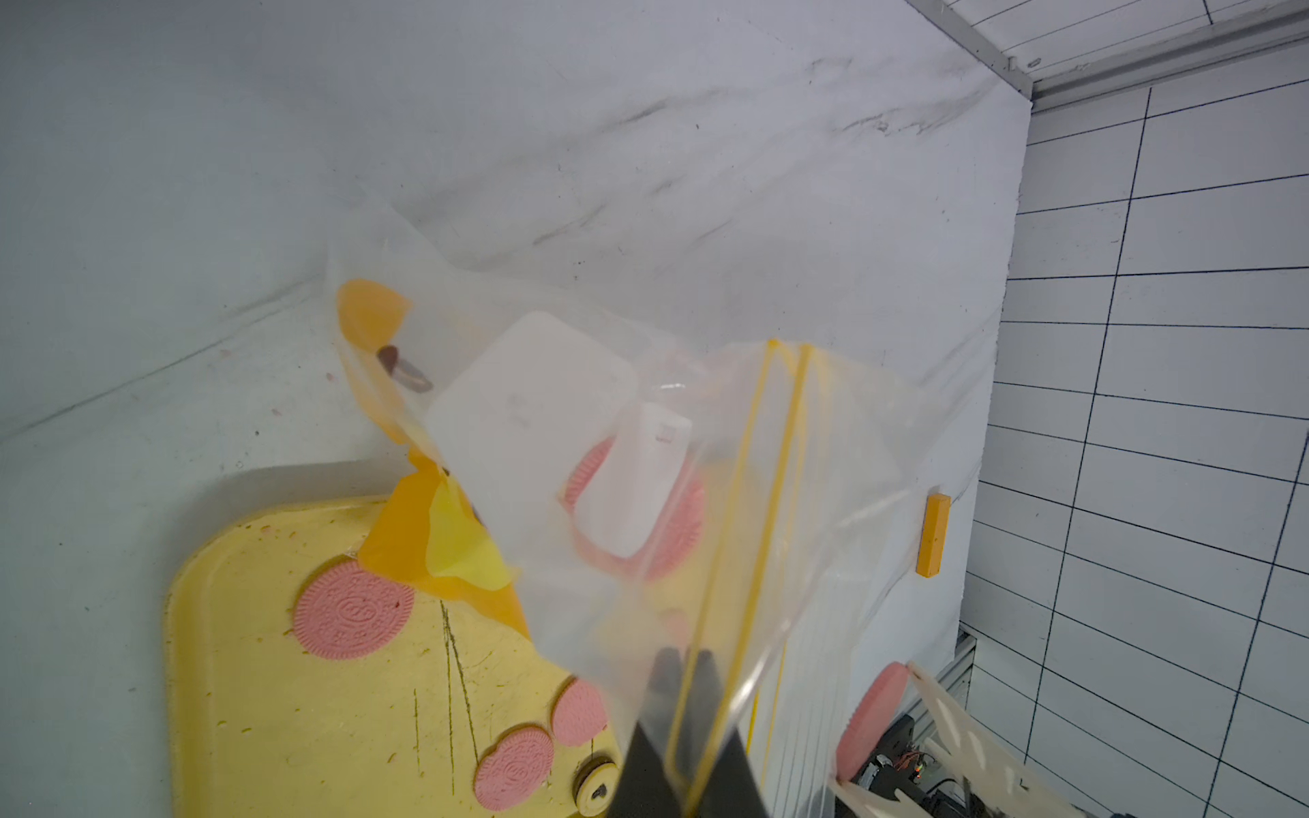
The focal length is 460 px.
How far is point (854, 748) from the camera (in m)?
0.525
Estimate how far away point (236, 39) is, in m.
0.157
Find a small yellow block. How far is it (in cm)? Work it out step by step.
Location: (933, 536)
Endpoints: (926, 577), (940, 494)
Apparent size = √((940 - 926)² + (577 - 494)²) = 84 px
Actual size ≈ 9.5 cm
Distance from the camera = focal length · actual size / apparent size = 460 · 9.5 / 84 = 52.0 cm
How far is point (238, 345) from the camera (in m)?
0.169
